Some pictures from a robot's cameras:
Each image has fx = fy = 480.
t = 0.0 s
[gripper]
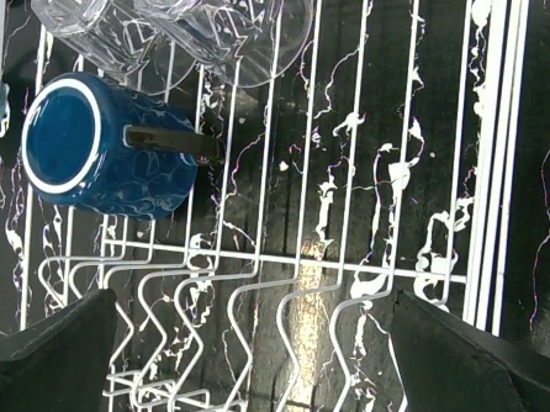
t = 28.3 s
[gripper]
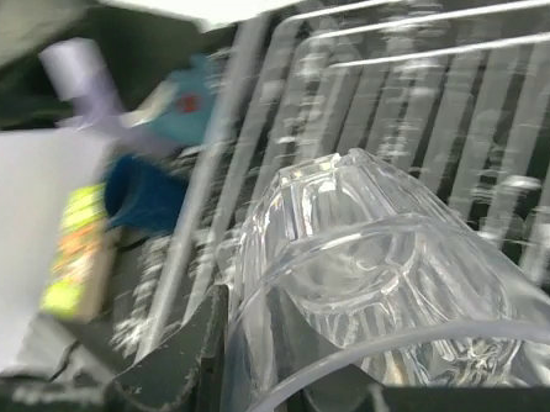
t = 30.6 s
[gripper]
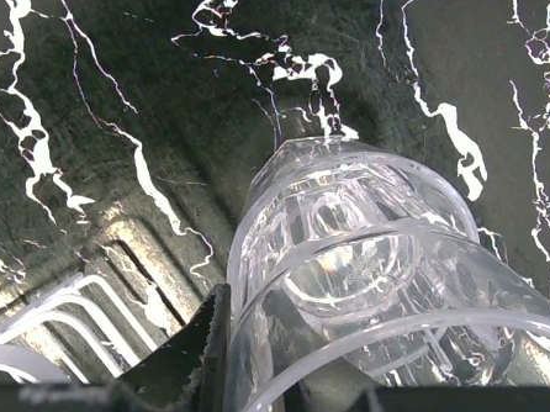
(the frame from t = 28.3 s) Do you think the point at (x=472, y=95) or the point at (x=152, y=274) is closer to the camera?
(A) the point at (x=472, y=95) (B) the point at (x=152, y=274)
(A)
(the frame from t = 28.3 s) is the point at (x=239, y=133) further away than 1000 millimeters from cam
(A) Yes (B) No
(B)
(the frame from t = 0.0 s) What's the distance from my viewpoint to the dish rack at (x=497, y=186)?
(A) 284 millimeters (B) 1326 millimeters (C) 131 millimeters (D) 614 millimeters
(A)
